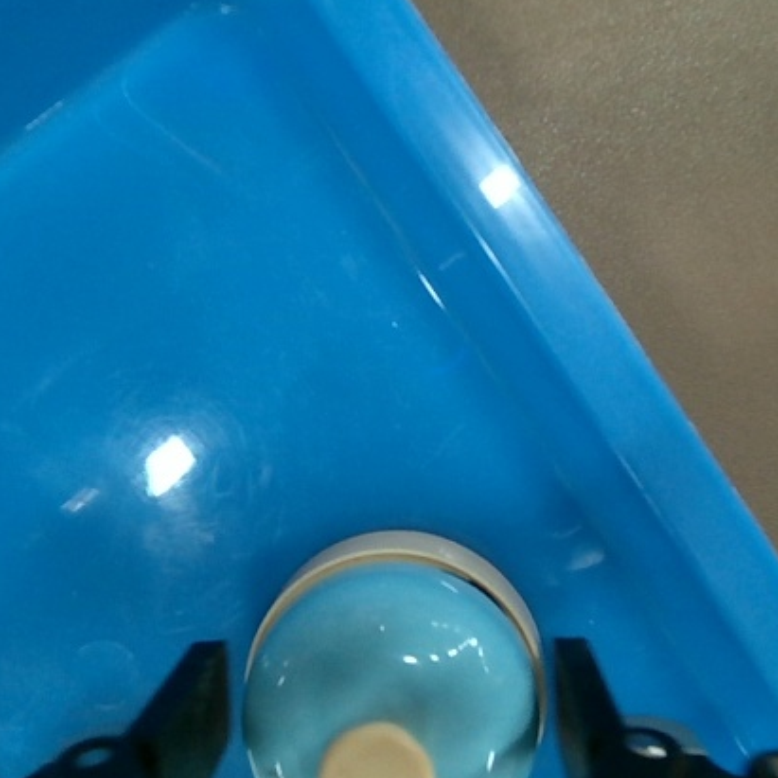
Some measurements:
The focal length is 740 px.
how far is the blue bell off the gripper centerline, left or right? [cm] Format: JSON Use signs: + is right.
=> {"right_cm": 0.3}
